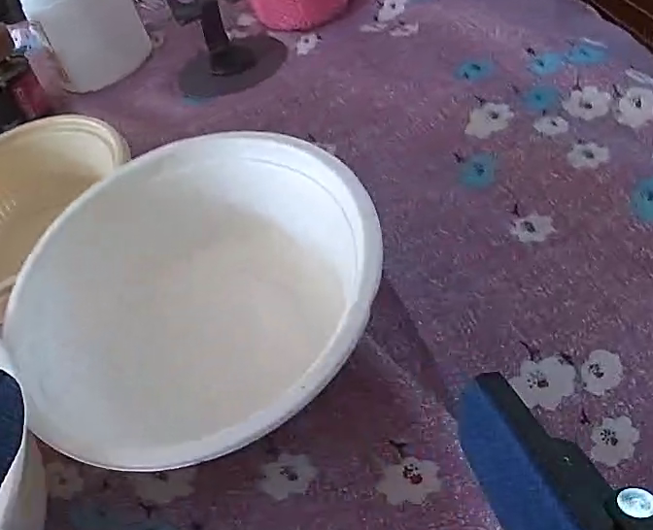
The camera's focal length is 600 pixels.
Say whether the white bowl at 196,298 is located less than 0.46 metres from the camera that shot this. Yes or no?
yes
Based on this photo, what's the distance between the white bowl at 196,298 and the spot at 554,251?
0.164 metres
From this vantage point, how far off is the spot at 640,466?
0.186 metres
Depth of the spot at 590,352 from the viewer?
0.221 metres
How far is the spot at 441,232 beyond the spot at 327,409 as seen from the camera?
0.047 metres
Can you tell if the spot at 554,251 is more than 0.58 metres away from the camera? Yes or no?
no
